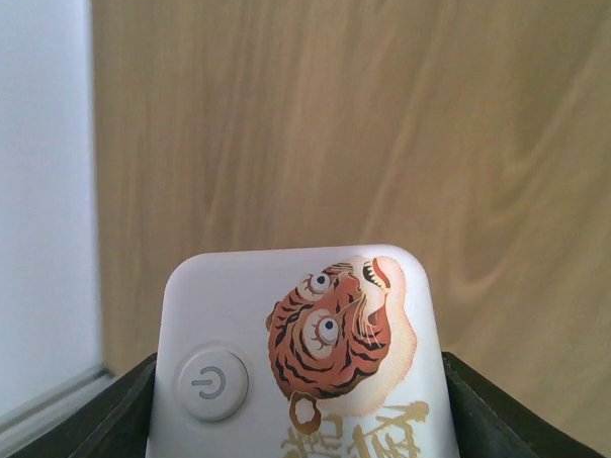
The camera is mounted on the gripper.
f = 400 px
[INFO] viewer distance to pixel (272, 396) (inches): 3
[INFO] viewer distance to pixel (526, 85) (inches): 6
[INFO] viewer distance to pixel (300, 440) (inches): 3
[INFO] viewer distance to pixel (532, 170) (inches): 6
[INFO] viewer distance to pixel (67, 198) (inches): 13
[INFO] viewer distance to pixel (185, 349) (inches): 3
